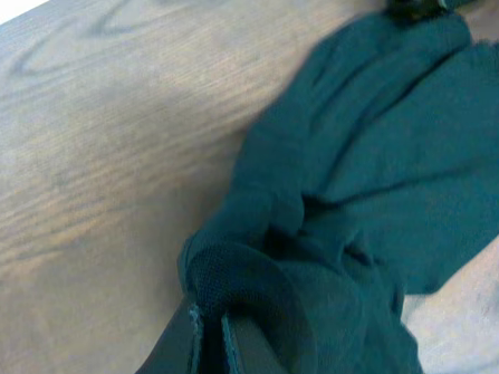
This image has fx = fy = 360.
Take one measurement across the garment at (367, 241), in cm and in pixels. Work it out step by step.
True size ≈ 19.7 cm
Edges: (237, 160), (439, 286)
Size in pixels = √((439 − 237)² + (286 − 160)²) = 238 px
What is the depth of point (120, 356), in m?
0.305
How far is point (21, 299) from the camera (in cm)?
33.6
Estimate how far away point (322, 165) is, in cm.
33.5
